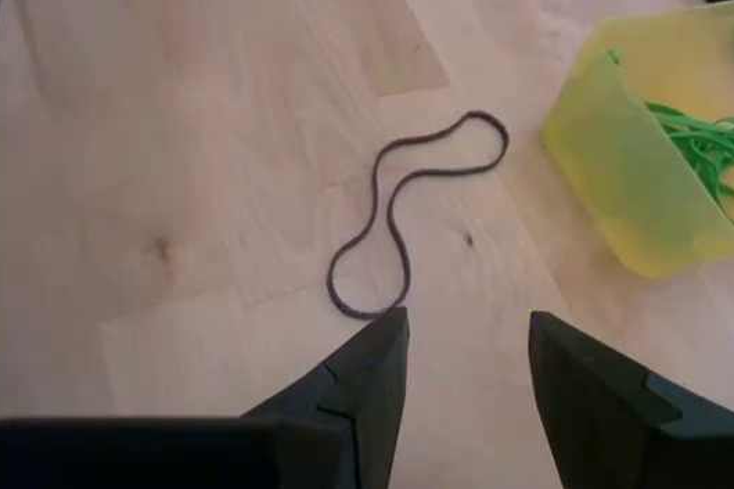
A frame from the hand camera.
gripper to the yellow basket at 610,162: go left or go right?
right
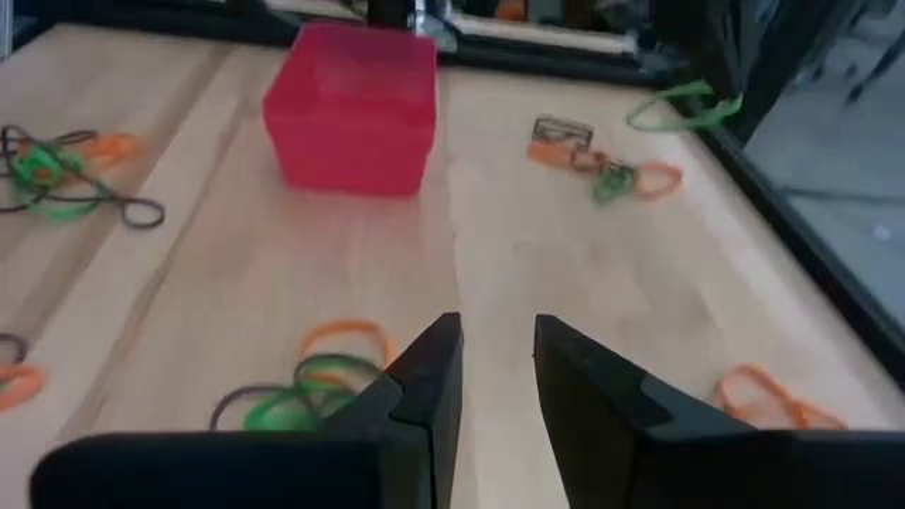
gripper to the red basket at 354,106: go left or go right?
left
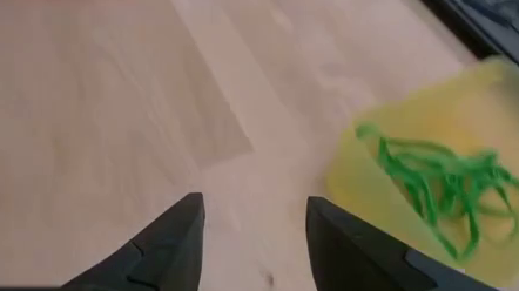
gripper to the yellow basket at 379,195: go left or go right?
right
